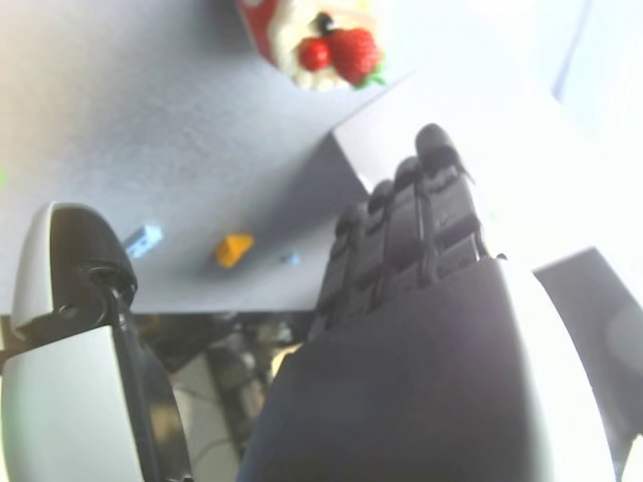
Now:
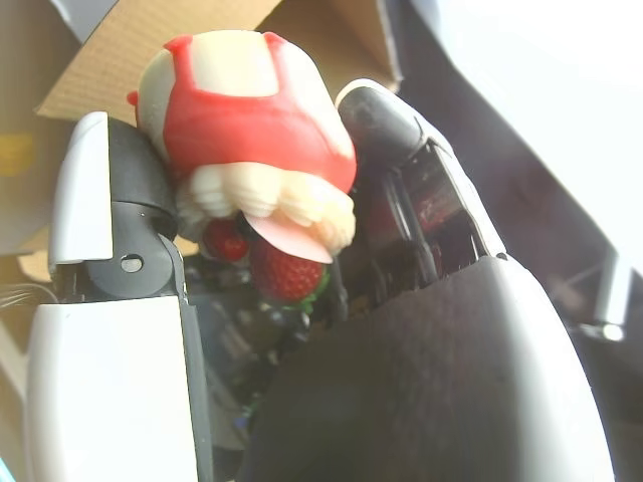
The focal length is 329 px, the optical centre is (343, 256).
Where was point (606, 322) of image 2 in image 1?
out of view
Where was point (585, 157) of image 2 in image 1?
out of view
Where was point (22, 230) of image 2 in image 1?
[195, 296]
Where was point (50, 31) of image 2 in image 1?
[312, 178]
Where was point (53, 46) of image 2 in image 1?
[306, 186]
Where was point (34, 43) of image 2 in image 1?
[298, 184]
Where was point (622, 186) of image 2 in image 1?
out of view
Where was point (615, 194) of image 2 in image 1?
out of view
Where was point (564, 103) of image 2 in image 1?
out of view
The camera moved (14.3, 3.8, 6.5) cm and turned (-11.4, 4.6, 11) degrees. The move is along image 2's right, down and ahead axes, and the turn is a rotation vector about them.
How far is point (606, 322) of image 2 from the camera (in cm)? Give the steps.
Same point in image 1: out of view, so can't triangulate
Depth ≈ 40.2 cm
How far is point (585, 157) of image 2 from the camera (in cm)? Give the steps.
Same point in image 1: out of view, so can't triangulate
Depth ≈ 38.5 cm
